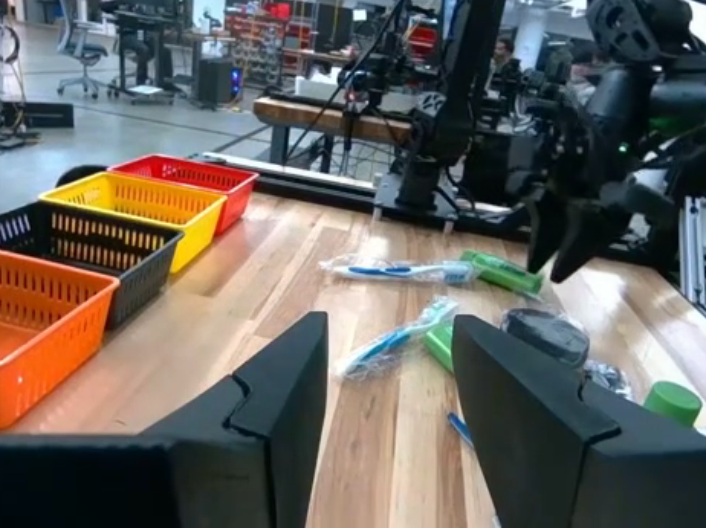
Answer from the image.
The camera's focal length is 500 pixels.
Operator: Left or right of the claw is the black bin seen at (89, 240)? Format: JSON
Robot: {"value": "left"}
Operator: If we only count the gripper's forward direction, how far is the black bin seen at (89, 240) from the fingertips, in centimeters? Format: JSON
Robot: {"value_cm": 34.9}
